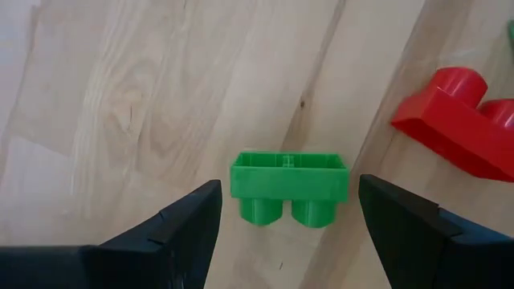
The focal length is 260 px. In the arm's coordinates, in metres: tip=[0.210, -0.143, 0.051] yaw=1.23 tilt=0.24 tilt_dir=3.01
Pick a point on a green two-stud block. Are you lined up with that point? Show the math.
Green two-stud block: at (290, 178)
Going straight down, the gripper lands at: (281, 182)
Error right in the picture ≈ 0.004 m
Error up in the picture ≈ 0.001 m
Picture right, in the arm's axes = (cos(yaw), sin(yaw)) = (cos(1.23), sin(1.23)) = (0.334, 0.942)
Picture up, in the arm's axes = (-sin(yaw), cos(yaw)) = (-0.942, 0.334)
Move = error right × picture right + error up × picture up = 0.004 × (0.334, 0.942) + 0.001 × (-0.942, 0.334) = (0.000, 0.004) m
Target = tip + move = (0.210, -0.143) + (0.000, 0.004) = (0.210, -0.139) m
Distance to move = √(0.000² + 0.004²) = 0.004 m
Lined up (within 0.02 m)? 0.004 < 0.02, so yes
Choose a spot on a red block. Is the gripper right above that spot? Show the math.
Red block: at (458, 120)
Going straight down, the gripper lands at: (281, 182)
Error right in the picture ≈ 0.083 m
Error up in the picture ≈ 0.029 m
Picture right, in the arm's axes = (cos(yaw), sin(yaw)) = (cos(1.23), sin(1.23)) = (0.334, 0.942)
Picture up, in the arm's axes = (-sin(yaw), cos(yaw)) = (-0.942, 0.334)
Move = error right × picture right + error up × picture up = 0.083 × (0.334, 0.942) + 0.029 × (-0.942, 0.334) = (0.000, 0.088) m
Target = tip + move = (0.210, -0.143) + (0.000, 0.088) = (0.210, -0.055) m
Distance to move = √(0.000² + 0.088²) = 0.088 m
Lined up (within 0.02 m)? 0.088 ≥ 0.02, so no
